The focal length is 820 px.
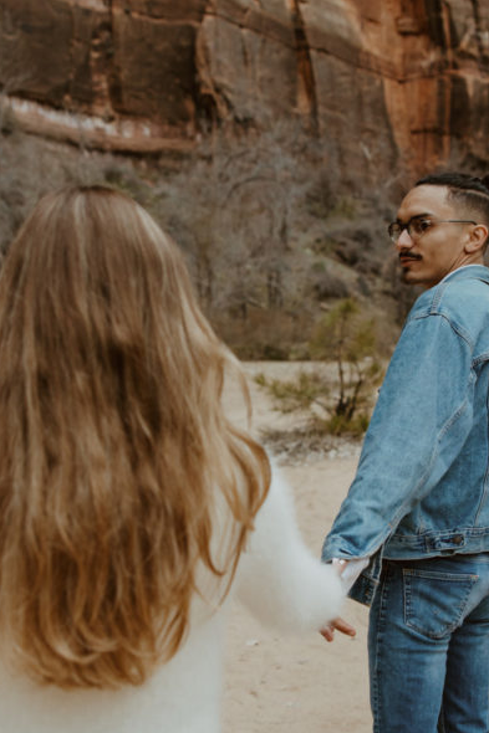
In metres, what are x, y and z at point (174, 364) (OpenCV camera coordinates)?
(-0.09, 0.00, 1.03)

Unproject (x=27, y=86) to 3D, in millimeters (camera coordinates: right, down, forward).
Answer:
(-7977, -10300, 30976)

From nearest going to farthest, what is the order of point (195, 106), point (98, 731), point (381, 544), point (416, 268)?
point (98, 731), point (381, 544), point (416, 268), point (195, 106)

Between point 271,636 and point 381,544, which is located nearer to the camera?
point 381,544

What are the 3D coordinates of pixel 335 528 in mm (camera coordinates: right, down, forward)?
(184, 330, 1647)

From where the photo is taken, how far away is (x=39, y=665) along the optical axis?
933mm

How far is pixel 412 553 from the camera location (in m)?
1.78

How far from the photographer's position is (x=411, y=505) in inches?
68.9

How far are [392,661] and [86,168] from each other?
3079 cm

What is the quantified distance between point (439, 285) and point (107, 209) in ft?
3.49

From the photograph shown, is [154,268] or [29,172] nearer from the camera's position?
[154,268]

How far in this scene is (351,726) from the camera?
12.0 feet

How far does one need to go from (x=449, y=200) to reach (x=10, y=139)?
29486 mm

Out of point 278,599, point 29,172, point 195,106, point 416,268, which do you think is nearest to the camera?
point 278,599

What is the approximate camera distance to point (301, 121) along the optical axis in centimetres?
3672

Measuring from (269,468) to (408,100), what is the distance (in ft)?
139

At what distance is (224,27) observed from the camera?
112ft

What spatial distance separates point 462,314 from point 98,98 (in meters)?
33.3

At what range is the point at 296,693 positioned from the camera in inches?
158

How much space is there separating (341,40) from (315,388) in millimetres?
31343

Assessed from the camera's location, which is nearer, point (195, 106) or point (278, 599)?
point (278, 599)

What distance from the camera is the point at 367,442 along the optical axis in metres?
1.76

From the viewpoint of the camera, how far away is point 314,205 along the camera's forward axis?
36169mm
